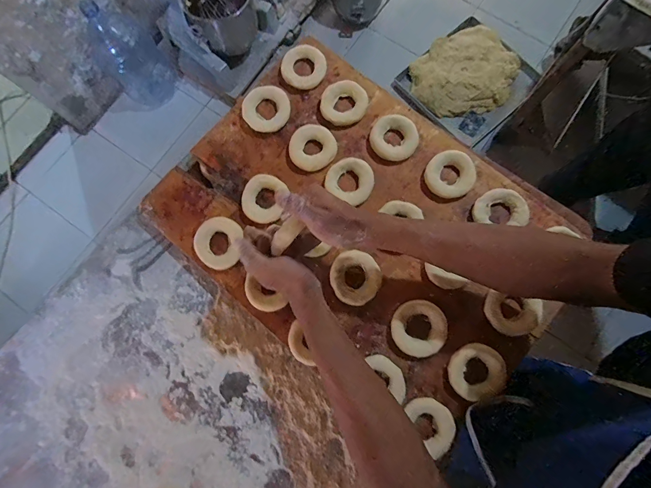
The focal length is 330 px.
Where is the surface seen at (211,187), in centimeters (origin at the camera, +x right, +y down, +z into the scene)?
(-18.6, -9.2, 54.4)

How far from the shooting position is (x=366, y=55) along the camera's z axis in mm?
1690

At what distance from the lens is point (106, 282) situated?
1.768 ft

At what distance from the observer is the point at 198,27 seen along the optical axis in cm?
135.8

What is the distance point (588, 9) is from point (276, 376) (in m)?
2.386

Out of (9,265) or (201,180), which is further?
(9,265)

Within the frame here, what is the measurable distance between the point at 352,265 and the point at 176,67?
162.4cm

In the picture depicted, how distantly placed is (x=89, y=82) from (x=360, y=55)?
1.259 m

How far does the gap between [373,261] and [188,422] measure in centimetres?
36.7

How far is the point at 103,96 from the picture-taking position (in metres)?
1.534

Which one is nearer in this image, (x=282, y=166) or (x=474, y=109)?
(x=282, y=166)

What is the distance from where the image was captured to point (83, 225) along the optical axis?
1.571 m

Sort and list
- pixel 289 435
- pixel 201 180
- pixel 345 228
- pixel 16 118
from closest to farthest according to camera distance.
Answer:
pixel 345 228
pixel 289 435
pixel 201 180
pixel 16 118

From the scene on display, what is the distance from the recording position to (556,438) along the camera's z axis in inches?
16.67

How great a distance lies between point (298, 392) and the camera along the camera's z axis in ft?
1.655

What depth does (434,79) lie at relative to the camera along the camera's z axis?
1.484 m

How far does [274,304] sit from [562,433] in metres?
0.411

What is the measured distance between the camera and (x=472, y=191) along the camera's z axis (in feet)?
1.714

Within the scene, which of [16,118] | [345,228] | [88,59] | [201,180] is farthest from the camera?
[16,118]

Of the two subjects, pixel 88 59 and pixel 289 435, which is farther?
pixel 88 59

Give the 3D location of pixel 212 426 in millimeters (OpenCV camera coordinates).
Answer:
(-168, 272, 498)

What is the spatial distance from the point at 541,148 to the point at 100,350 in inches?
67.41

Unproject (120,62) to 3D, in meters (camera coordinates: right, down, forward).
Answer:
(-0.871, -0.772, 1.420)
